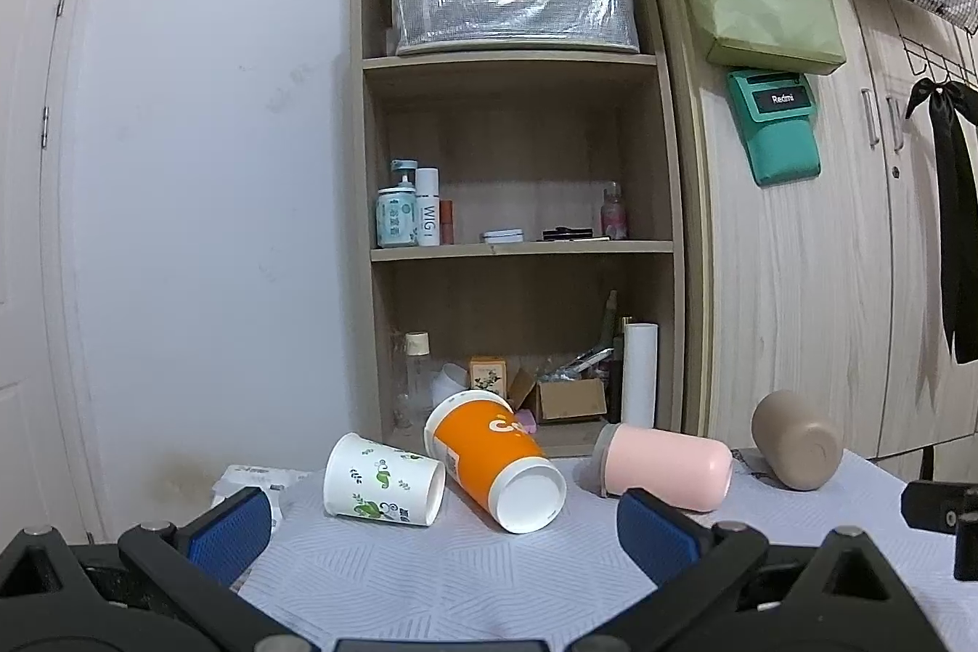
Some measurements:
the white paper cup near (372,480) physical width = 5.8 cm
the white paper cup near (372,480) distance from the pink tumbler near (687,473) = 24.9 cm
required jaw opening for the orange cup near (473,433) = 6.6 cm
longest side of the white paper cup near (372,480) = 9.7 cm
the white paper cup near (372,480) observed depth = 40.3 cm
